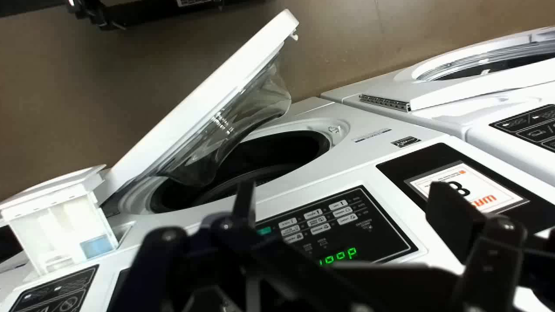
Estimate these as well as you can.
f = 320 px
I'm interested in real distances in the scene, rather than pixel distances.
> Give an estimate of the distance between the spot at x=142, y=160 and the spot at x=439, y=277. No need to be exact.
approx. 20 inches
> Give an estimate of the distance between the spot at x=200, y=215 and the spot at x=443, y=295. No need to be exact.
approx. 18 inches
> Give an estimate of the distance between the spot at x=249, y=297 and the spot at x=180, y=21. No need to be exact.
approx. 48 inches
> How far back from the spot at x=142, y=160 is the spot at x=180, y=21 along the optical axis? No need to be exact.
approx. 25 inches
> Where along the depth axis is the spot at x=249, y=297, counting from the camera? No need to be exact.
approx. 4 inches
